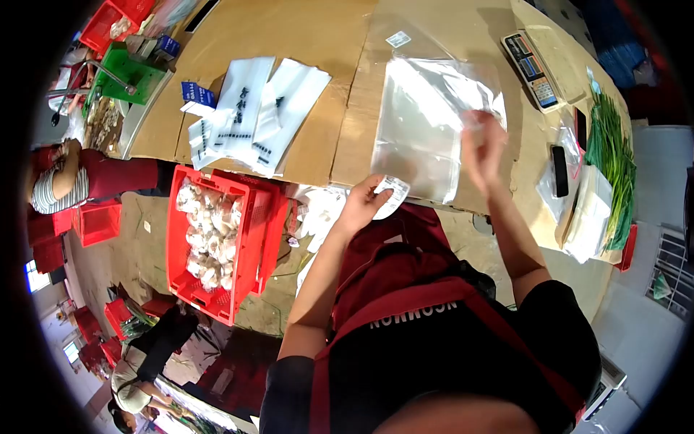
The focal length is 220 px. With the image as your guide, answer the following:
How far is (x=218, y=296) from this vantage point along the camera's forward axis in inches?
34.43

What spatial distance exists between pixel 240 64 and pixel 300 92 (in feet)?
0.751

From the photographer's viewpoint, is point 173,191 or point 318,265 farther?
point 173,191

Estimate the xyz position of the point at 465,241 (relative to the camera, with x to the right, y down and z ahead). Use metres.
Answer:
(0.734, 0.177, 1.503)

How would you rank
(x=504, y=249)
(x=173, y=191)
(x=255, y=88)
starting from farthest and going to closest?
(x=173, y=191)
(x=255, y=88)
(x=504, y=249)

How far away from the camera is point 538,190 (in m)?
0.526

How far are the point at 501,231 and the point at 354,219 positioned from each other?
0.263m

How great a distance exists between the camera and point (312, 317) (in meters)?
0.358

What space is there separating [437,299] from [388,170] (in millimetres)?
331

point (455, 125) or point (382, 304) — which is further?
point (455, 125)

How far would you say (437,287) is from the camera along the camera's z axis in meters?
0.258

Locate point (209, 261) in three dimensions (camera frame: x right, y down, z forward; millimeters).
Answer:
(-762, 216, 878)

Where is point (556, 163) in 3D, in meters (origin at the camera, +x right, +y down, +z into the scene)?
(0.610, -0.172, 0.492)

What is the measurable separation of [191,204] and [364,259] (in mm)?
750

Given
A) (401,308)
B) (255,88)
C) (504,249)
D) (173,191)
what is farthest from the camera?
(173,191)

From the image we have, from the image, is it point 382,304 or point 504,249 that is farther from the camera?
point 504,249

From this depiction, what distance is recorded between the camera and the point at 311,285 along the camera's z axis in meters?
0.371

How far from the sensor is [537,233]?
548 mm

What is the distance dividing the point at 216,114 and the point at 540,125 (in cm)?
95.0

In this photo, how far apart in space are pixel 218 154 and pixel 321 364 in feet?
1.718

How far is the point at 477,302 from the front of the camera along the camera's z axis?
0.710 feet

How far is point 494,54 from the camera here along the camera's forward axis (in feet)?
1.469

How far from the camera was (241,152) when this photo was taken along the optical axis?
462mm
